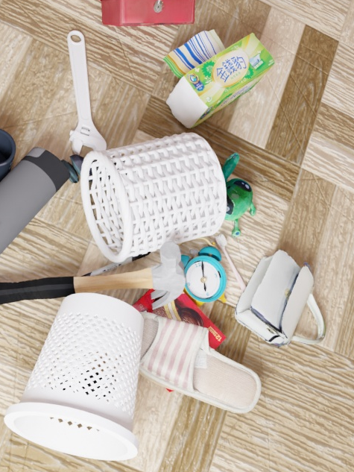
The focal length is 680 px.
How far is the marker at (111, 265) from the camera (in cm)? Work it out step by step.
Opposite edges: (88, 276), (149, 252)
Real size across the line of sight ≈ 11.6 cm
Size in pixels = √((149 - 88)² + (276 - 252)²) = 66 px
Depth = focal length · real size / size in pixels = 680 · 11.6 / 66 = 119.5 cm
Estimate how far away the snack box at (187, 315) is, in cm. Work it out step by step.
Opposite edges: (141, 296), (225, 338)
Real size across the line of sight ≈ 16.3 cm
Size in pixels = √((225 - 141)² + (338 - 296)²) = 94 px
Depth = focal length · real size / size in pixels = 680 · 16.3 / 94 = 117.9 cm
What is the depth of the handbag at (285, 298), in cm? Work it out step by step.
Opposite edges: (279, 249), (278, 346)
Real size across the line of sight ≈ 17.5 cm
Size in pixels = √((279 - 278)² + (346 - 249)²) = 97 px
Depth = focal length · real size / size in pixels = 680 · 17.5 / 97 = 122.7 cm
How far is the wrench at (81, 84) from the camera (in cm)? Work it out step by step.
Opposite edges: (69, 32), (94, 150)
Real size across the line of sight ≈ 22.6 cm
Size in pixels = √((94 - 69)² + (150 - 32)²) = 121 px
Depth = focal length · real size / size in pixels = 680 · 22.6 / 121 = 127.0 cm
